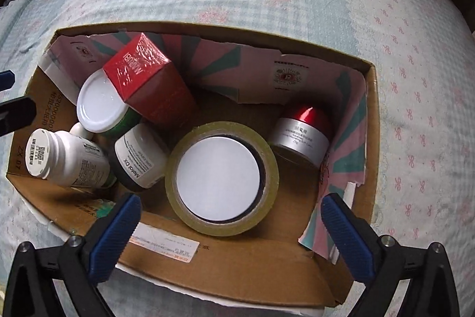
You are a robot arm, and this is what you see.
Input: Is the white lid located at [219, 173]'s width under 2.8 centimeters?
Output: Nope
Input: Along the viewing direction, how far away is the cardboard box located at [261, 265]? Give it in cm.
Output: That's 13.1 centimeters.
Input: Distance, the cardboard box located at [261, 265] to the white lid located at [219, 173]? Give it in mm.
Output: Around 79 millimeters.
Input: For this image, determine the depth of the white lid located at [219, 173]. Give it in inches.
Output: Roughly 6.5 inches from the viewpoint.
